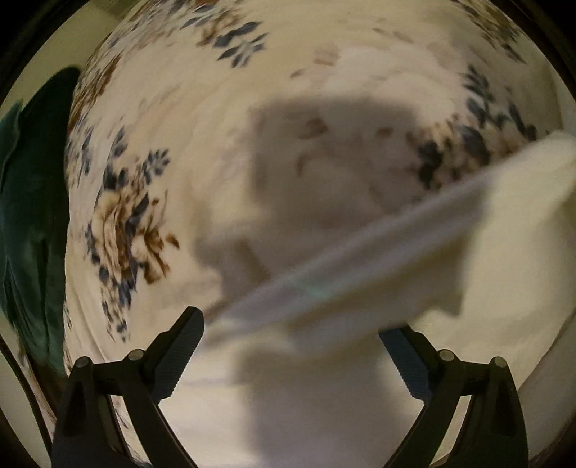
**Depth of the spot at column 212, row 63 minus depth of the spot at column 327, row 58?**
43 millimetres

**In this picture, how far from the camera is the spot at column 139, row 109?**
223 millimetres

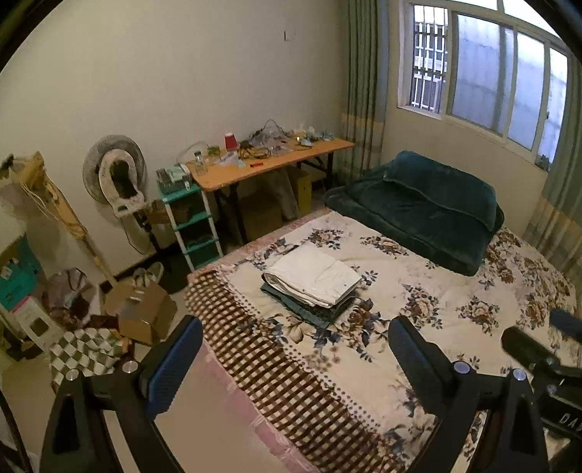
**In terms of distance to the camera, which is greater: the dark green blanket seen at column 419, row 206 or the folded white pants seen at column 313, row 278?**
the dark green blanket

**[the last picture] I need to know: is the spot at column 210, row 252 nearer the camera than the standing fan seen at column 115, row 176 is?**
no

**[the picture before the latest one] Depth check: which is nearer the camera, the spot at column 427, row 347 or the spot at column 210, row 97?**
the spot at column 427, row 347

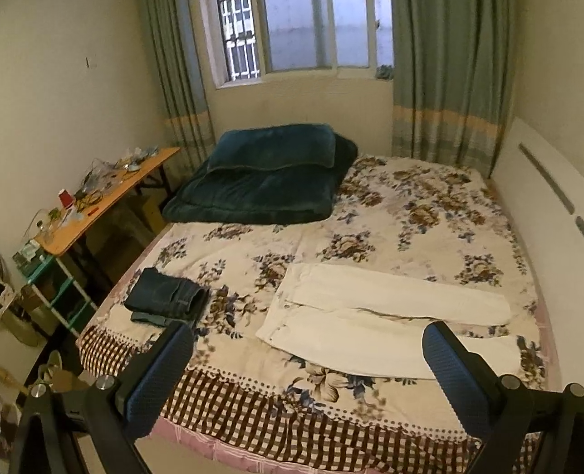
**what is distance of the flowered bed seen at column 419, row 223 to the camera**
1207 millimetres

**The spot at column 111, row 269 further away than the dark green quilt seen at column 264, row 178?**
yes

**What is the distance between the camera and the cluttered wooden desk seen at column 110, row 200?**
1403 millimetres

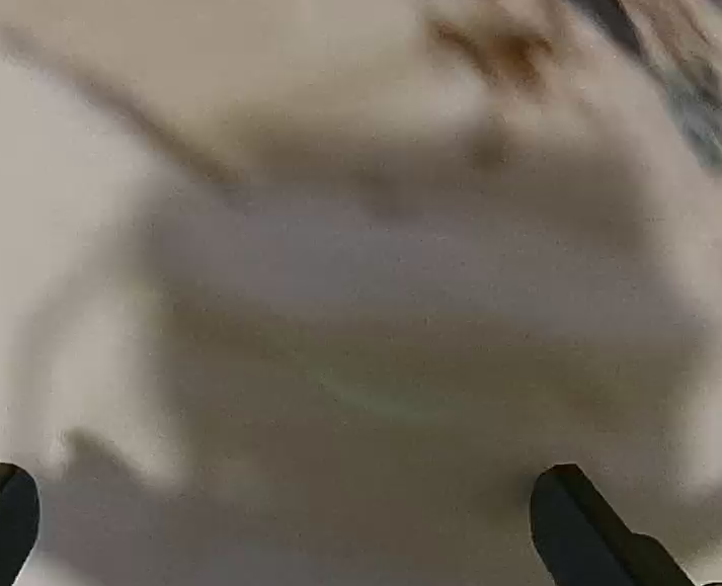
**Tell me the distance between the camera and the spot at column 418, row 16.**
161 millimetres

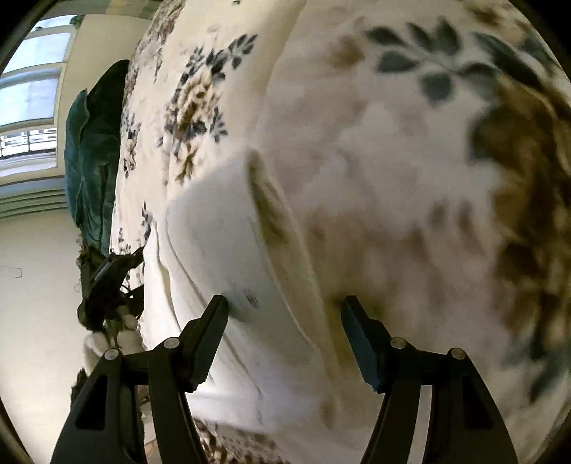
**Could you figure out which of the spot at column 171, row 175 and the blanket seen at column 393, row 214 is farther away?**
the spot at column 171, row 175

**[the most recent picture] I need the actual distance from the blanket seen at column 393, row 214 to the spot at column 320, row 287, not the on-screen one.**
59 millimetres

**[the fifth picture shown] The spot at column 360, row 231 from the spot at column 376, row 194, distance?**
21 millimetres

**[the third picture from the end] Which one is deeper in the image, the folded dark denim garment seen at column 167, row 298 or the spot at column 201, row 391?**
the folded dark denim garment seen at column 167, row 298

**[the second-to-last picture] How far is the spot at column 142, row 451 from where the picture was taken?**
137 millimetres

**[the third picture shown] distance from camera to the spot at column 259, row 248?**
1218 millimetres

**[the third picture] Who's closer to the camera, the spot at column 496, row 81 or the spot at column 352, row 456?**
the spot at column 352, row 456

